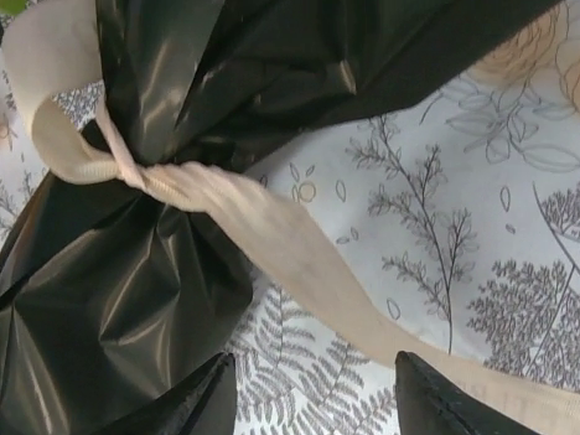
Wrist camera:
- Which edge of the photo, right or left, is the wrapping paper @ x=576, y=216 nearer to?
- Right
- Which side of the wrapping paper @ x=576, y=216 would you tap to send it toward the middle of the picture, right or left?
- Right
